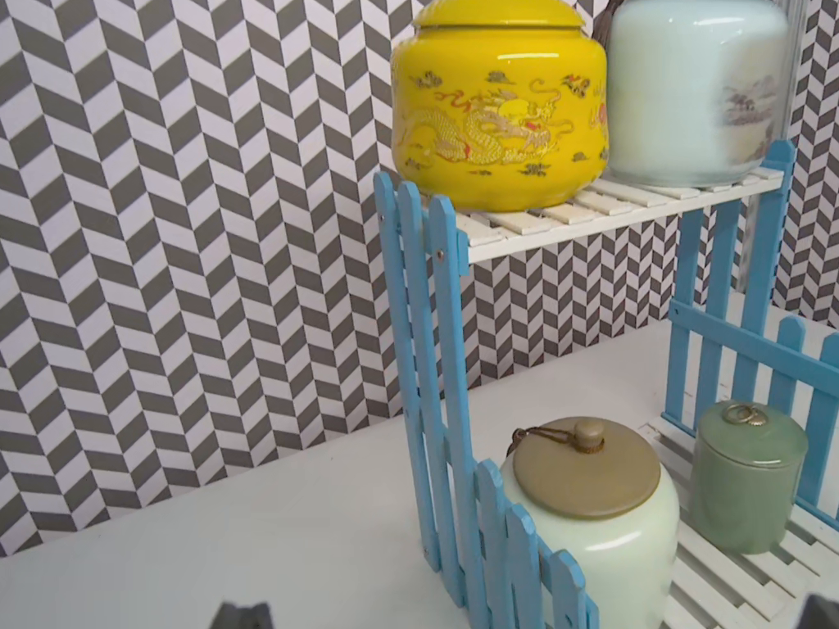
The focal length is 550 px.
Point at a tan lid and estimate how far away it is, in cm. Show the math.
Pixel: (588, 472)
Opposite edges: (514, 468), (659, 468)
Size in pixels = 659 − 514 = 145 px
True size ≈ 9.7 cm
Distance = focal length × true size / size in pixels = 550 × 9.7 / 145 = 36.8 cm
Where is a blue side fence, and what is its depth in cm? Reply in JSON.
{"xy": [490, 558], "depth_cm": 32.3}
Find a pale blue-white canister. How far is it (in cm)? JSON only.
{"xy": [698, 35], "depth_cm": 33.2}
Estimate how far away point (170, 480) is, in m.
0.55
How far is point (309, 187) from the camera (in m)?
0.54
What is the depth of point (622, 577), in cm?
34.1
